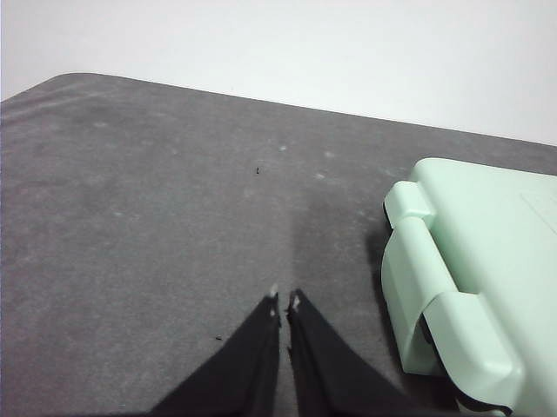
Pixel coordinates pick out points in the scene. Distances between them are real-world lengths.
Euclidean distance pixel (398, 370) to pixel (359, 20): 0.553m
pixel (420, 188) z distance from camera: 0.305m
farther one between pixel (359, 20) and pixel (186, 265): pixel (359, 20)
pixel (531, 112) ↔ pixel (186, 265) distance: 0.687m
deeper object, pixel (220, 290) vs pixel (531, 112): pixel (531, 112)
